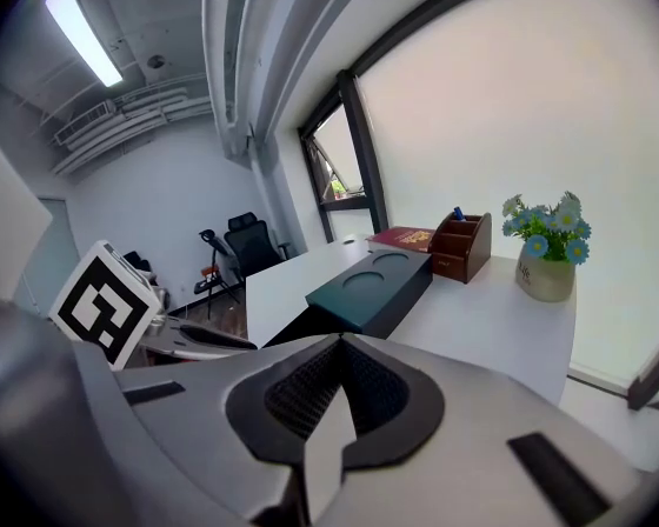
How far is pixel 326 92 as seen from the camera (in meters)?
0.987

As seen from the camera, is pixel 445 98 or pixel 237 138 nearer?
pixel 445 98

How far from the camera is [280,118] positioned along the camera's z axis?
1.221 m

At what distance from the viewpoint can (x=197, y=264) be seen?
231.3cm

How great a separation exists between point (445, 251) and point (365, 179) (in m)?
0.855

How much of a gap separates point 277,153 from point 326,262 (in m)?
1.622

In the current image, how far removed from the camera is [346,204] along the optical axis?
1.427 meters

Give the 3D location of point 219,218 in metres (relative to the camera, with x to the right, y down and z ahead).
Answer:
(-1.595, -0.628, 2.307)

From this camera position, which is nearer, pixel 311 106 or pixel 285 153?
pixel 311 106

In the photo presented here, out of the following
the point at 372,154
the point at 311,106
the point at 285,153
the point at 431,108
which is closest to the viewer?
the point at 431,108

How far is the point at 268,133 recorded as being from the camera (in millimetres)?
1690

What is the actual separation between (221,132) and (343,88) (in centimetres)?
136.5

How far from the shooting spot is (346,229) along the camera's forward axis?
67.93 inches

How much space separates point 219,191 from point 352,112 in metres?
2.197

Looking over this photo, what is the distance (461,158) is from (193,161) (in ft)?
9.960

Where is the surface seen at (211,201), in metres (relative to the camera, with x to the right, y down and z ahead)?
(-1.703, -0.851, 2.209)

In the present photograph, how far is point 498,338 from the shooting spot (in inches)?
7.36

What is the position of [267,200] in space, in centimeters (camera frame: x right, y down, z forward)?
(-82.0, -81.6, 219.1)

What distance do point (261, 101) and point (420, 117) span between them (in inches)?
55.80

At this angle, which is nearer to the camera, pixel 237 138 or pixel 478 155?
pixel 478 155

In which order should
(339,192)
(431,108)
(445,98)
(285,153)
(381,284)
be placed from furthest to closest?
(339,192)
(285,153)
(431,108)
(445,98)
(381,284)

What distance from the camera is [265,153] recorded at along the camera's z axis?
2.102 m

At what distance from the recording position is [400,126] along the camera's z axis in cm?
74.7
